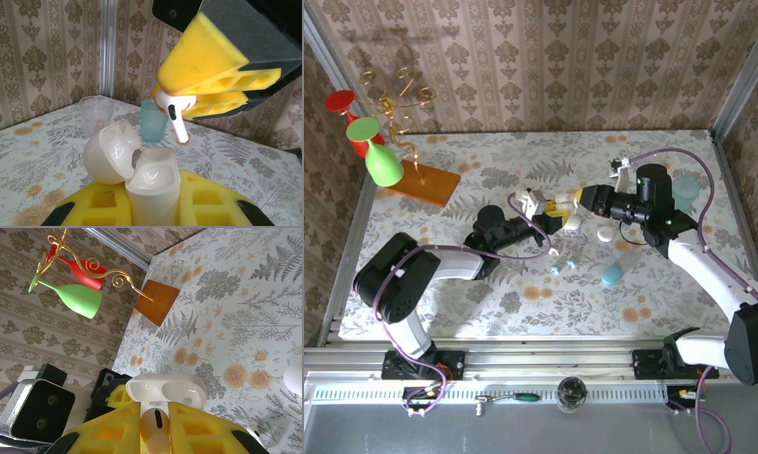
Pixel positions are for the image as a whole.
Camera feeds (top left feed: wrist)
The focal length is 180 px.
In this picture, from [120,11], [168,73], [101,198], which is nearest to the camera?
[101,198]

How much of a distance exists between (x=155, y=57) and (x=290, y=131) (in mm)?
501

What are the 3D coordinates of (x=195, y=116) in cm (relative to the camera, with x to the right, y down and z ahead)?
(2.8, 0.2, 12.1)

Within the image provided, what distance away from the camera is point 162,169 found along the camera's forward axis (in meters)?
0.07

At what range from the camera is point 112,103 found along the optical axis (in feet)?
1.57

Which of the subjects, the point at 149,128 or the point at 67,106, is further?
the point at 67,106

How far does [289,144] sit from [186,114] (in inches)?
24.70

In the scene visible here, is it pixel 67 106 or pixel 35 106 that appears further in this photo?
pixel 67 106

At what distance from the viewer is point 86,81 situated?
69.6cm

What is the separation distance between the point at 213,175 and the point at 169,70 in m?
0.37

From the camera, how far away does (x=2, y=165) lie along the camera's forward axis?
1.139 feet

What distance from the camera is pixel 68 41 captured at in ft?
1.89

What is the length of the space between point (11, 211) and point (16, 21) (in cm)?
41.1

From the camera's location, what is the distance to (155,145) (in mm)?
477

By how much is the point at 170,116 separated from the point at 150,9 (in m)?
0.64

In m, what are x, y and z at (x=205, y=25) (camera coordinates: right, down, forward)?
(0.024, -0.040, 0.083)

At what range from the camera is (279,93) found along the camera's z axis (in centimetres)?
54.0

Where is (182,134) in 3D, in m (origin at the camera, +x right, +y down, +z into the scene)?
(0.016, 0.011, 0.097)

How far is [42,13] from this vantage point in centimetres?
47.8

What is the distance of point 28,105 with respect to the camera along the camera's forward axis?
51.2cm

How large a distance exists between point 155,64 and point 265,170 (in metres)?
0.48

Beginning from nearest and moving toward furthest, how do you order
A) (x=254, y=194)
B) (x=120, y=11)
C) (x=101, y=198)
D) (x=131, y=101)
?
(x=101, y=198)
(x=254, y=194)
(x=120, y=11)
(x=131, y=101)

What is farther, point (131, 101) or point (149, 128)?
point (131, 101)
